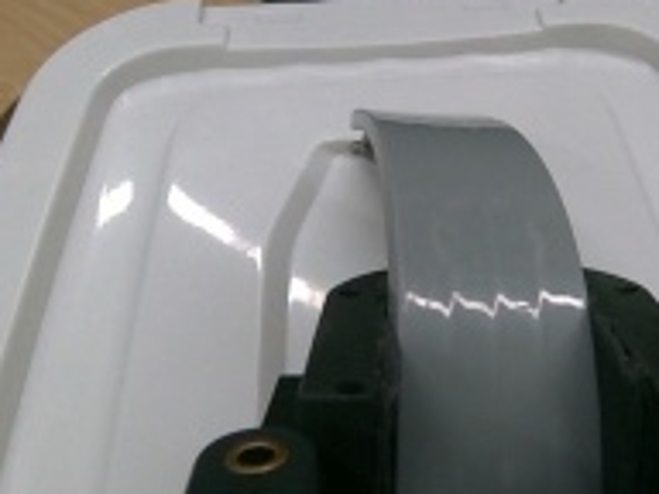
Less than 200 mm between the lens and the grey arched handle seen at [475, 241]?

yep

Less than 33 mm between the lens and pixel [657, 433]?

nope

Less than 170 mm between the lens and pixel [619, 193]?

nope

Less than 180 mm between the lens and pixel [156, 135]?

nope

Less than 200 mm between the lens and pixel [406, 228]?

yep

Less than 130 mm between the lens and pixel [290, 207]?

nope

